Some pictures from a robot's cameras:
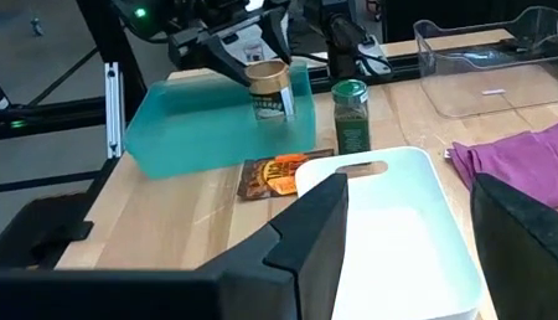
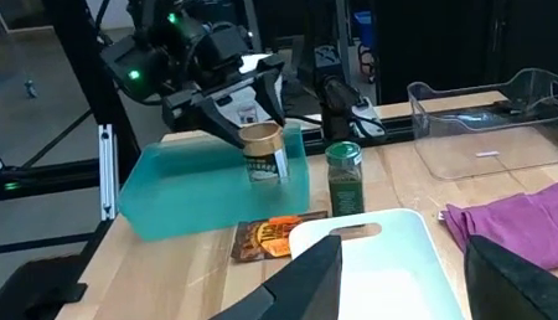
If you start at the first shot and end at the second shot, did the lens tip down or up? up
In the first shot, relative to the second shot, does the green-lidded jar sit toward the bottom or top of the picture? top
